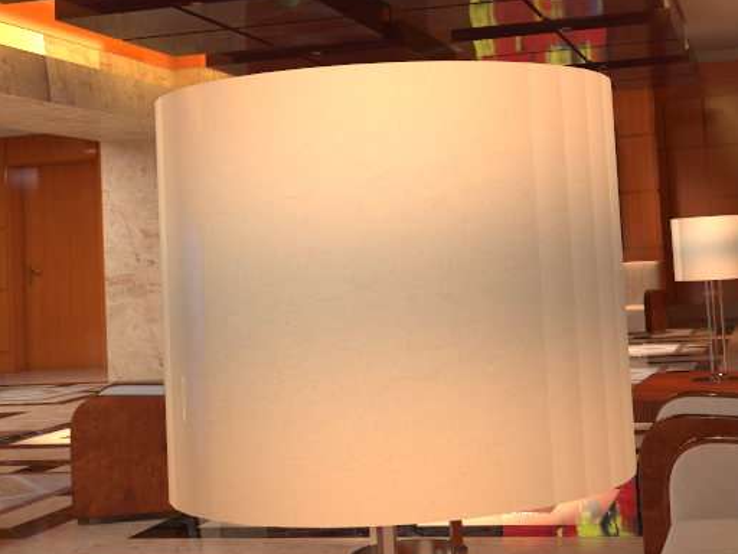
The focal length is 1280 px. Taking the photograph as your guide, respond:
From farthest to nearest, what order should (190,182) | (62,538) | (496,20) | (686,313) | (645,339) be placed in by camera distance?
(686,313)
(645,339)
(496,20)
(62,538)
(190,182)

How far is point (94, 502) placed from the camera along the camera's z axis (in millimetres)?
6204

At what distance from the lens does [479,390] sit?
79 centimetres

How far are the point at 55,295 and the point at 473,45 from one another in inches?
285

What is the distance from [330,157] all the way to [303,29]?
10.9m

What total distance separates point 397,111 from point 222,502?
269 mm

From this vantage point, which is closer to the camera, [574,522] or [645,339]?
[574,522]

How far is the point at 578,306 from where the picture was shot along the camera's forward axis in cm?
82

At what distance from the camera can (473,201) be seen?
0.79 metres

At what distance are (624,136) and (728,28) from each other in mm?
2121

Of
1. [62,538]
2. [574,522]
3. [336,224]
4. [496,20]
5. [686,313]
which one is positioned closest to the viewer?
[336,224]

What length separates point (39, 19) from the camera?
12.1 metres

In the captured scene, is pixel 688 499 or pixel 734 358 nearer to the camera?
pixel 688 499

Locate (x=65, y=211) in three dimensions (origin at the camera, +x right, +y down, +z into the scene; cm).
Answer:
(-397, -88, 1707)

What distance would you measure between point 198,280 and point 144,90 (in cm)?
1279

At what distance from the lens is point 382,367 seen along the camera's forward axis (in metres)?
0.78

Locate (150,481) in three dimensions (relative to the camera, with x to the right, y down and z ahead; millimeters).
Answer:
(-1019, 949, 6221)

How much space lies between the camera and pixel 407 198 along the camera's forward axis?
778 mm

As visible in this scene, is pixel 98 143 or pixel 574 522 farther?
pixel 98 143

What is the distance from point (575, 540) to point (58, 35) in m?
8.80

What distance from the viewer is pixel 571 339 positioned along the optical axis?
0.82 metres

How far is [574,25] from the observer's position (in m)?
12.1

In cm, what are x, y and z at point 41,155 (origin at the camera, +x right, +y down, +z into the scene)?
(-422, -159, 1675)
